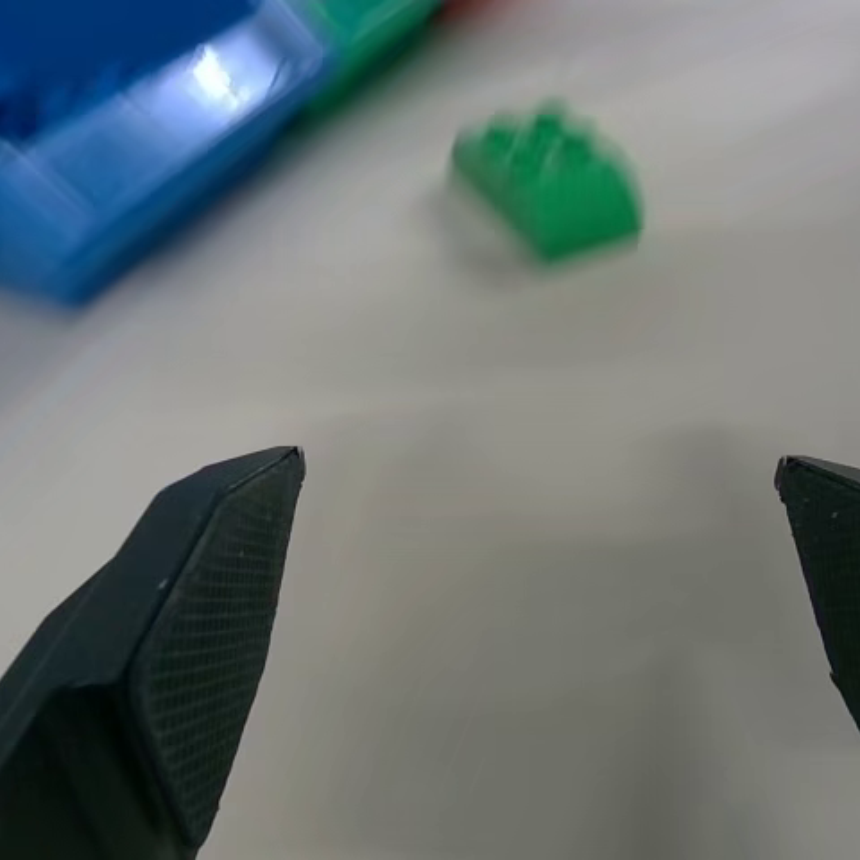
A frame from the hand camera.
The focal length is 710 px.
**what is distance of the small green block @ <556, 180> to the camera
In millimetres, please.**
193 mm

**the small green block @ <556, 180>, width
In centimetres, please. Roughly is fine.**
4 cm

